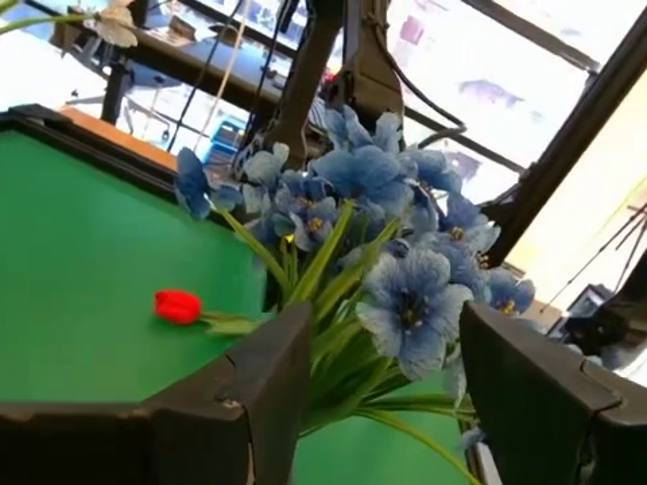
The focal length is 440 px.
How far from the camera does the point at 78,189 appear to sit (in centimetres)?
61.8

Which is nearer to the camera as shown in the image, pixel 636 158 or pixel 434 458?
pixel 434 458

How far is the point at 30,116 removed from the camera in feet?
2.199

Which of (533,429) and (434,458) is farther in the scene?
(434,458)

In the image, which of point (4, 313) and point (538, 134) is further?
point (538, 134)

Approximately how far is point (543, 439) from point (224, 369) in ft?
0.170

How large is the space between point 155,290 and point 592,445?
514 millimetres

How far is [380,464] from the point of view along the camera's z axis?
445 mm

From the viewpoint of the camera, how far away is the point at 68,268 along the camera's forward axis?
479 millimetres

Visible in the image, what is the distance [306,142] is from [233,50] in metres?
0.543

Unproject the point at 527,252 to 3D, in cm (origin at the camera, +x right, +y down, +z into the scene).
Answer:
(124.5, 6.1, 261.6)

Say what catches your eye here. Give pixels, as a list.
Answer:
- blue blossoms [375,229]

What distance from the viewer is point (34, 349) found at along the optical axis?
1.246ft

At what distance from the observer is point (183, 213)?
696 millimetres

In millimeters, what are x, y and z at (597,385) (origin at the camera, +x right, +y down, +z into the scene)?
(41, 21, 63)

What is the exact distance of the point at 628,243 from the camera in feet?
8.133

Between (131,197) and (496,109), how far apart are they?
278.6cm

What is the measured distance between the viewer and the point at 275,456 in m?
0.075
